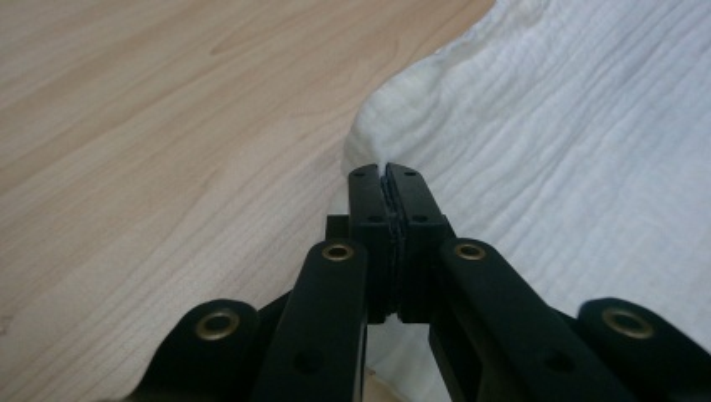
Prompt: At what distance from the camera does the towel near (587, 126) appear?
Response: 18.5 cm.

Prompt: At what distance from the camera does the spot at (81, 355) appear?
Response: 13.7 cm.

Prompt: At what distance from the camera does the spot at (663, 220) appear?
Response: 16.6 cm.

Prompt: At what distance from the camera does the spot at (99, 193) appear?
Response: 16.4 cm.

